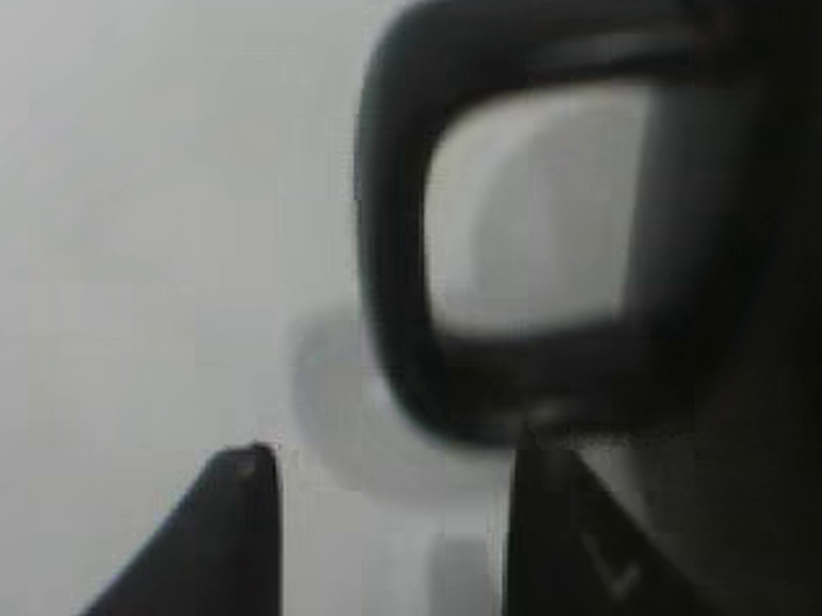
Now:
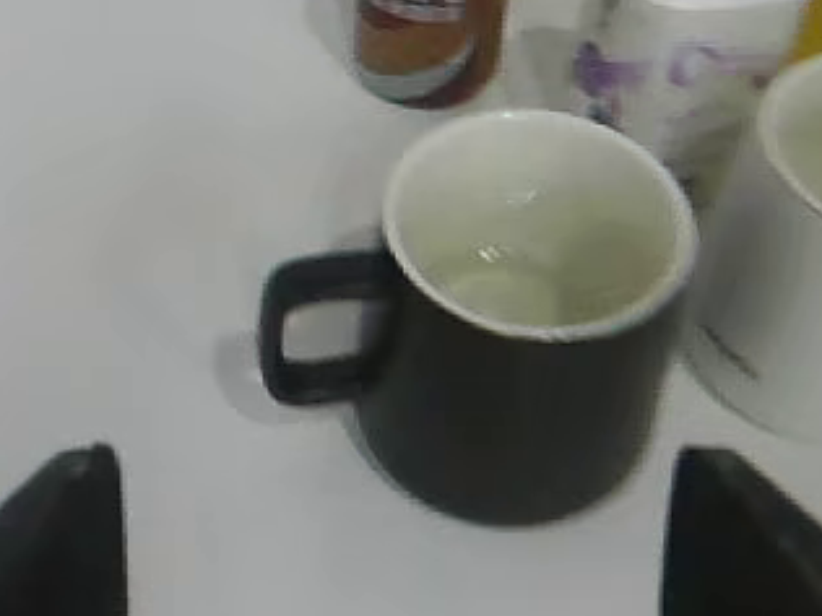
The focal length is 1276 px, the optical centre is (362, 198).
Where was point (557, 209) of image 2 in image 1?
out of view
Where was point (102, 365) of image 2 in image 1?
[40, 379]
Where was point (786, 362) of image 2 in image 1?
out of view
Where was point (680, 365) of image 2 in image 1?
out of view
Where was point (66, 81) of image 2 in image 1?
out of view
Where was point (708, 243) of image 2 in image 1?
out of view
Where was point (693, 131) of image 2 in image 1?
out of view
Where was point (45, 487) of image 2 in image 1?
on the gripper
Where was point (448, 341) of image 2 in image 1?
out of view
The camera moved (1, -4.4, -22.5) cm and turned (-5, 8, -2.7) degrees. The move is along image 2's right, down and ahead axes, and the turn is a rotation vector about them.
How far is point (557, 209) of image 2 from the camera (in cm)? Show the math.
In image 1: out of view, so can't triangulate
Depth ≈ 37.2 cm
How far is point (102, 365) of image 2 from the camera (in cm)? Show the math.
In image 1: (40, 379)
Lens distortion: small
Corrected for the turn = (40, 379) rotated by (5, -8, 2.7) degrees = (-160, 252)
Disparity in x = -160 - 102 = -262 px
Pixels from centre = -160 - 362 = -522 px
Depth = (focal length · move right - pixels from centre · move ahead) / disparity = (1276 · 1 - (-522) · (-22.5)) / (-262) = (1276 - 11745) / (-262) = -10469 / (-262) = 40.0 cm
